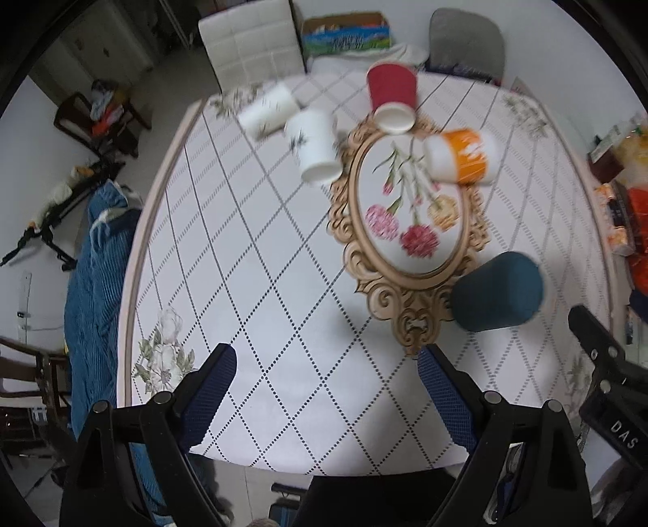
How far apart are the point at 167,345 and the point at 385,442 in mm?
317

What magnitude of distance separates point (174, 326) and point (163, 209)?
0.207 metres

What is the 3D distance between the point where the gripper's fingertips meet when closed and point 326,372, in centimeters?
15.4

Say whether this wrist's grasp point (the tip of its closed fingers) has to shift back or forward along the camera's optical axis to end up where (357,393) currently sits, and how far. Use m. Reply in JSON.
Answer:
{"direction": "forward", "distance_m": 0.124}

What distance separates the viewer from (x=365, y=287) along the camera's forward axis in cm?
28.5

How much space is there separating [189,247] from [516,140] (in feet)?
1.991

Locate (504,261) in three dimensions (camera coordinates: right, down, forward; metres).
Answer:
(0.155, -0.012, 0.175)

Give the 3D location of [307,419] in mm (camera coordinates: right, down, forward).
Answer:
(-21, 166, 253)

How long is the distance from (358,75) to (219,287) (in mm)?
487

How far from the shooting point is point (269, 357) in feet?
0.906

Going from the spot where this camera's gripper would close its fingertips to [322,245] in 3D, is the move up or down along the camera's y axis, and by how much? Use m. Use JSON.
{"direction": "up", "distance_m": 0.071}

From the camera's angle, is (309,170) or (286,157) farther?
(286,157)

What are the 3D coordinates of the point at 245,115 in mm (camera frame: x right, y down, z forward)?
(-127, -252, 319)

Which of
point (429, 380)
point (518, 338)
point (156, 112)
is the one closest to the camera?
point (429, 380)

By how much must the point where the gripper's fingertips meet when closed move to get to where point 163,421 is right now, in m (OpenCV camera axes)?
(-0.050, 0.011, -0.076)

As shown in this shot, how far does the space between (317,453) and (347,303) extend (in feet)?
0.609

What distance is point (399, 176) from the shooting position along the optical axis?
0.317 meters

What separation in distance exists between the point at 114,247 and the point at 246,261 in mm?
694

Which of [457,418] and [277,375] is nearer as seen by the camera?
[457,418]

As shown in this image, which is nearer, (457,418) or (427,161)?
(457,418)

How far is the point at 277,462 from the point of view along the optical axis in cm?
23.9

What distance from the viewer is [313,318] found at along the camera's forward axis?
283 mm

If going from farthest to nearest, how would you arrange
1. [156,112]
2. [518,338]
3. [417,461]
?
[156,112], [518,338], [417,461]

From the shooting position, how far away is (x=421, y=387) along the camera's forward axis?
24.7 centimetres

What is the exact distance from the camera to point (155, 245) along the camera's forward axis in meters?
0.339

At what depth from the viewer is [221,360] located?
94 millimetres

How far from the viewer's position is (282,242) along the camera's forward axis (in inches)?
12.25
